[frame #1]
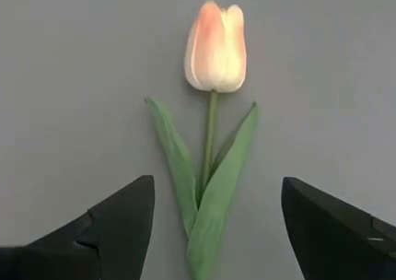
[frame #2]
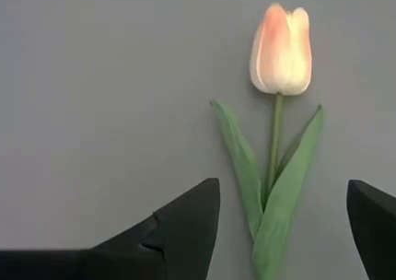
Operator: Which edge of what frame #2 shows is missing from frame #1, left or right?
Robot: Left
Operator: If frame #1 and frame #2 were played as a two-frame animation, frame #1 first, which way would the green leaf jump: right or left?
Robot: Right
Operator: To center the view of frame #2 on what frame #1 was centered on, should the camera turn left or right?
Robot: Right
